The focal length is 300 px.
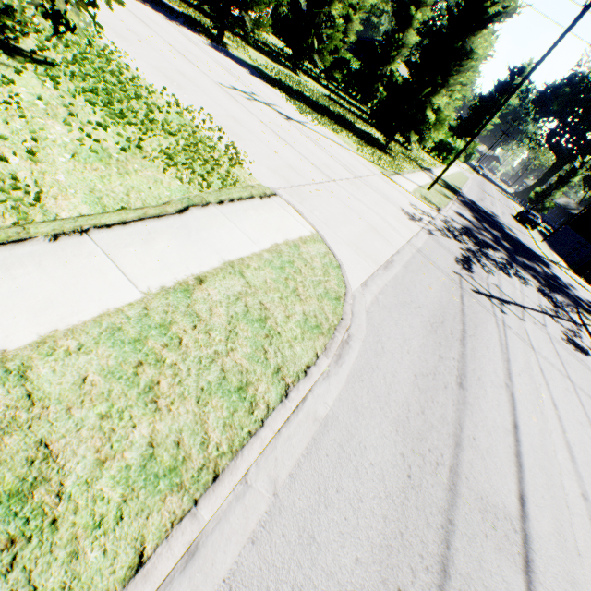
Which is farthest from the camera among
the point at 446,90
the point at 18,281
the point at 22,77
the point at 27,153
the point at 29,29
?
the point at 446,90

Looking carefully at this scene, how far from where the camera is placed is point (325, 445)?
3.38 metres

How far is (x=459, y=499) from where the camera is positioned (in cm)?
381

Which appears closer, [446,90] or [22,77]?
[22,77]

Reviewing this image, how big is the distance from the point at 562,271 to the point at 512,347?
24050 mm

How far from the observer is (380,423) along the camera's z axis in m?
4.01

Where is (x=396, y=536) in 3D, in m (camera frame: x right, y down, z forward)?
(1.05, 2.52, 3.08)

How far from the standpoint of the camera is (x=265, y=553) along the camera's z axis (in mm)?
2455

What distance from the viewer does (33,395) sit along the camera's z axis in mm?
2295

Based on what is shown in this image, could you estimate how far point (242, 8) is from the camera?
15633mm

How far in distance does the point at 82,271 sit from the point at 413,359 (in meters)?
5.12

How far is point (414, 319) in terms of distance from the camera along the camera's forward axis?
6367 millimetres

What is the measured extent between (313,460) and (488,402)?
4.25m

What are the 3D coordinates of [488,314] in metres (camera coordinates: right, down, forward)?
(5.79, 0.57, 8.88)

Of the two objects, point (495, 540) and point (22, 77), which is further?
point (22, 77)

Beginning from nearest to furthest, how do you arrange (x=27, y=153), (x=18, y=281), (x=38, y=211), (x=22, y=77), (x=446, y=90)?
(x=18, y=281) → (x=38, y=211) → (x=27, y=153) → (x=22, y=77) → (x=446, y=90)

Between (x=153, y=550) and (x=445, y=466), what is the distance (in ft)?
12.1

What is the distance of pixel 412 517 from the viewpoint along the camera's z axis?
3314 millimetres

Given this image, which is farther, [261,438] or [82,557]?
[261,438]

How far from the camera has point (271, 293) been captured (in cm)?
449

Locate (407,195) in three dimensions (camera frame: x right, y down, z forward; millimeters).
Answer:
(5416, -4837, 14266)

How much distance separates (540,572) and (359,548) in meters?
2.76

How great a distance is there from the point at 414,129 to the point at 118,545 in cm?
2264
